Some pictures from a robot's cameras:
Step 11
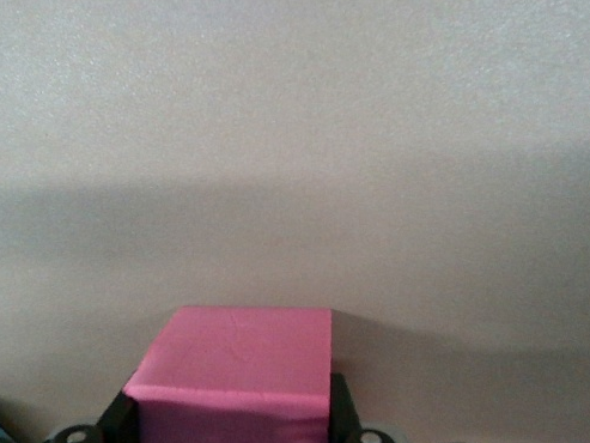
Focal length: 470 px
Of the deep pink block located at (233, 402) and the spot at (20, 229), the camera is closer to the deep pink block located at (233, 402).
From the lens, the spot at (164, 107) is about 16.6 centimetres away.
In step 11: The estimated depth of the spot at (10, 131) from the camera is 17.4 centimetres.
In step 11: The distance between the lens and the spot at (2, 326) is 19.3 centimetres.
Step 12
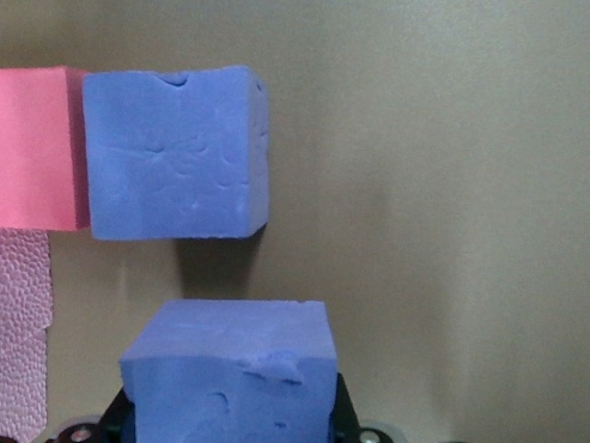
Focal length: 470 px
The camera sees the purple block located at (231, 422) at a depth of 12.8 centimetres.
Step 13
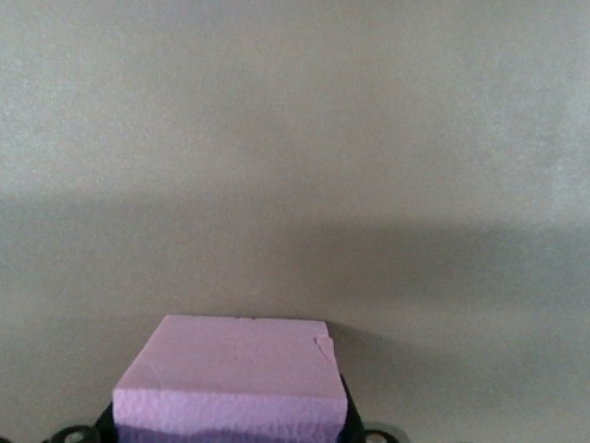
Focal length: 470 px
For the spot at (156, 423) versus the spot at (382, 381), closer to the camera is the spot at (156, 423).
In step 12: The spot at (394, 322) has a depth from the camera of 22.3 centimetres.
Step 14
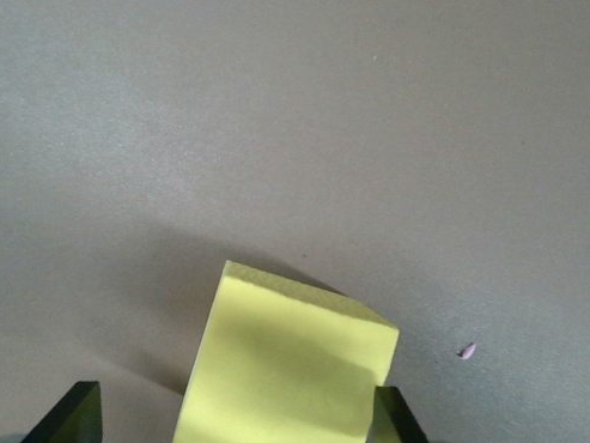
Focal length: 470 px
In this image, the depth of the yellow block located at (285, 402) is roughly 14.6 centimetres.
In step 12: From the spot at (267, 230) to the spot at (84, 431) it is 12.6 centimetres.
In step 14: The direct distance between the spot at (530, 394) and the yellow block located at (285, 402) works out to 13.9 centimetres.
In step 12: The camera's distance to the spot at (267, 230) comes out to 22.1 centimetres.
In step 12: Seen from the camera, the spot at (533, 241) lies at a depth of 21.3 centimetres.
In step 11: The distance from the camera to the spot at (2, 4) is 16.4 centimetres.
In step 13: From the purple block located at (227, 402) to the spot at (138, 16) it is 13.3 centimetres.
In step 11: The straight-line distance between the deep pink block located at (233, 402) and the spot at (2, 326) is 13.3 centimetres.
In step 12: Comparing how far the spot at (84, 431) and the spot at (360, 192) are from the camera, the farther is the spot at (360, 192).
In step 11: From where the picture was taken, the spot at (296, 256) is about 17.2 centimetres away.
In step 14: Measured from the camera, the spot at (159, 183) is 19.8 centimetres away.
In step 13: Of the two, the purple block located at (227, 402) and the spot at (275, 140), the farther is the spot at (275, 140).
